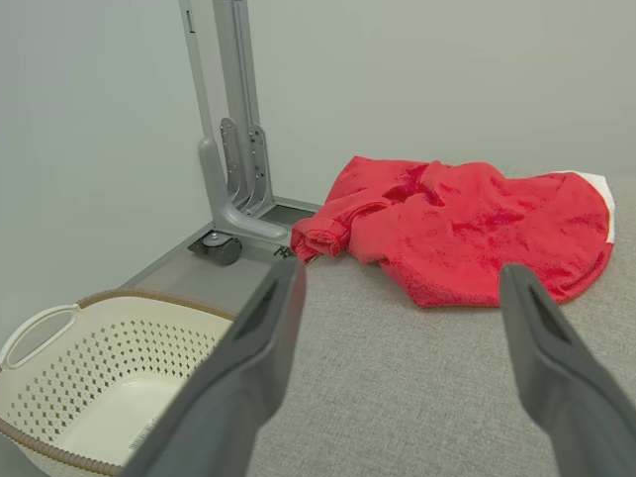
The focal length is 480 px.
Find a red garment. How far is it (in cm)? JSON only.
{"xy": [436, 220], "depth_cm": 34.6}
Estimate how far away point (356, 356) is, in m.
0.301
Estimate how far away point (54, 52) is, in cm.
58.1
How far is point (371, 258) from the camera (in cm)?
34.3
